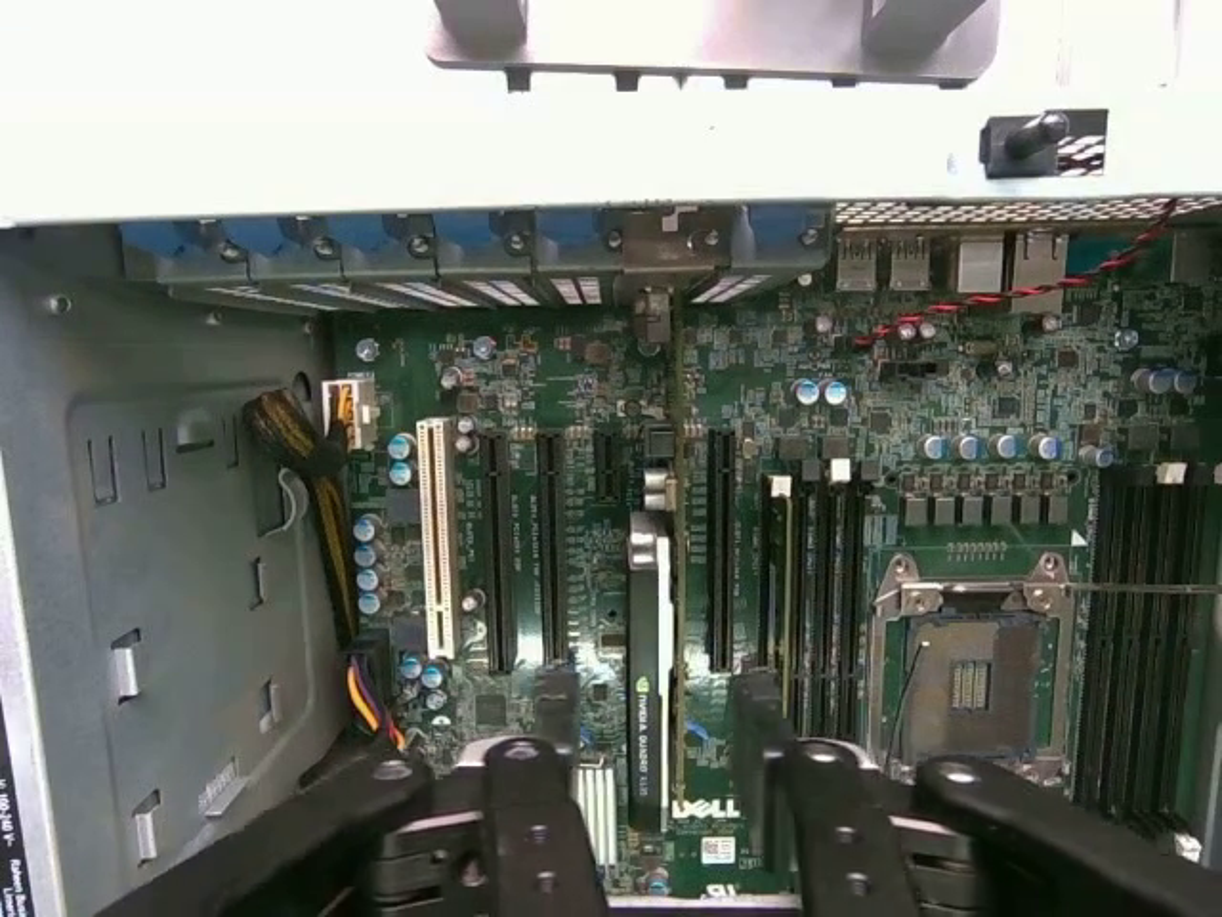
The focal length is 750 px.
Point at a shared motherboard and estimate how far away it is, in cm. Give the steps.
Pixel: (930, 520)
Edge pixels: (364, 618), (1207, 550)
Apparent size = √((1207 - 364)² + (618 - 550)²) = 846 px
Physical size ≈ 31.7 cm
Distance from the camera = focal length · physical size / apparent size = 750 · 31.7 / 846 = 28.1 cm
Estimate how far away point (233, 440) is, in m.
0.210
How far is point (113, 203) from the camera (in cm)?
11.6
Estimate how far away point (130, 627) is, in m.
0.163
